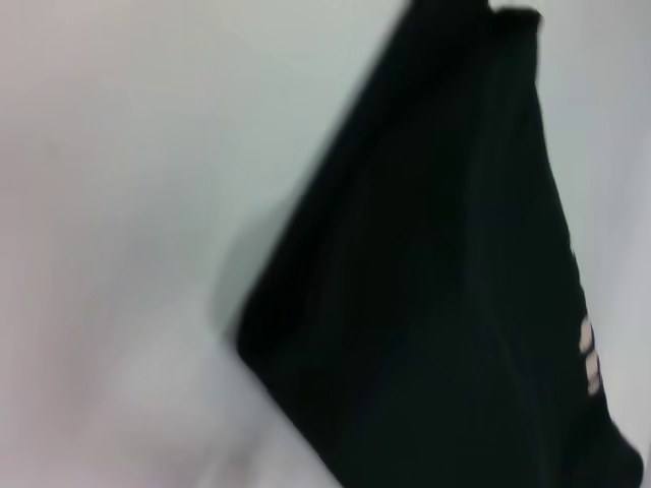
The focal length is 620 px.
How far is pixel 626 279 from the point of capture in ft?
2.23

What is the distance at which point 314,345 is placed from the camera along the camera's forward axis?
20.3cm

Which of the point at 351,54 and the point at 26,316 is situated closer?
the point at 26,316

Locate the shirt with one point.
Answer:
[437, 306]

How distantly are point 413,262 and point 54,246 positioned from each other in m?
0.14

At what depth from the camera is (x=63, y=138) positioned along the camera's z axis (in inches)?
5.09

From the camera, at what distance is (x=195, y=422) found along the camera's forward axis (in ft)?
0.54

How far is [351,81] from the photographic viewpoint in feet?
0.71

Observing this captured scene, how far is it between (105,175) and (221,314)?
0.169ft

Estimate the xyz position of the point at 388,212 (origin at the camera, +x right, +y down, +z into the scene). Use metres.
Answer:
(0.025, -0.013, 0.225)

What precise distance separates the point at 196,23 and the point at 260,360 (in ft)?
0.31

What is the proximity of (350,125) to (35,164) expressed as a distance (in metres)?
0.12

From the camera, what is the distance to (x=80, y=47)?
13.1 cm

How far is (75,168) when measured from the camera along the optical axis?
132 mm

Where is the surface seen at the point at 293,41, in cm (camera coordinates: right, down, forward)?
(-0.8, -6.3, 18.9)

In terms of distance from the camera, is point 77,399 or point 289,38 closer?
point 77,399

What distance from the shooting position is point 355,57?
0.714 feet

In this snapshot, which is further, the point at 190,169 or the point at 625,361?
the point at 625,361
